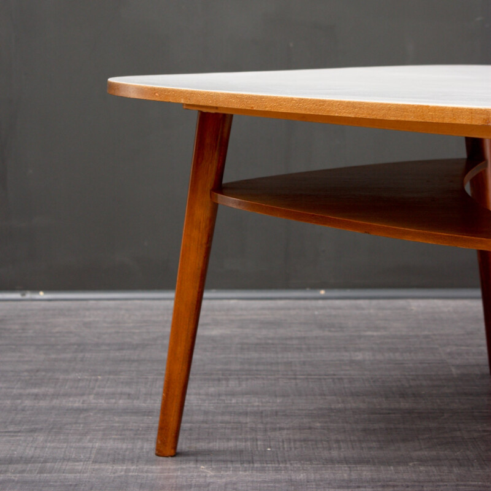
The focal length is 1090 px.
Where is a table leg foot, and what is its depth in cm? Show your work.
Pixel: (192, 272)
Opposite edges: (165, 456), (214, 115)
Apparent size = √((214 − 165)² + (456 − 115)²) = 345 px
Real size ≈ 49.0 cm
Depth = focal length × real size ÷ apparent size = 1090 × 49.0 ÷ 345 = 154.8 cm
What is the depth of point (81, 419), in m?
1.75
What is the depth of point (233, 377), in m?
1.93
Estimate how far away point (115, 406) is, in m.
1.80
